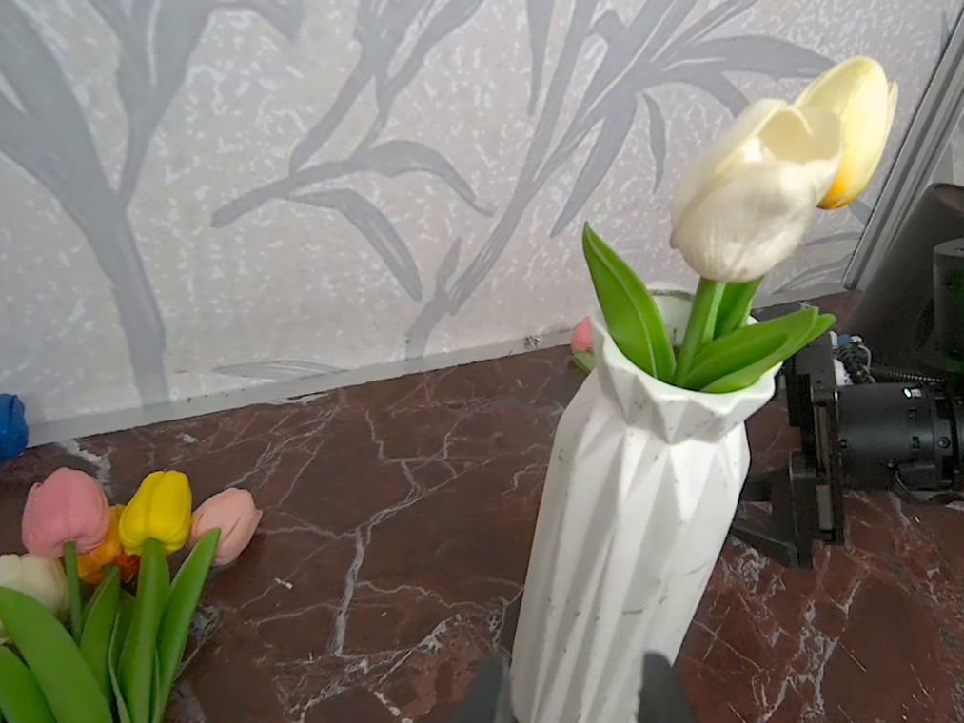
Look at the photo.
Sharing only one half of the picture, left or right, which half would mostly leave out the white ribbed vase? left
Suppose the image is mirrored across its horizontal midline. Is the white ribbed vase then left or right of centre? right
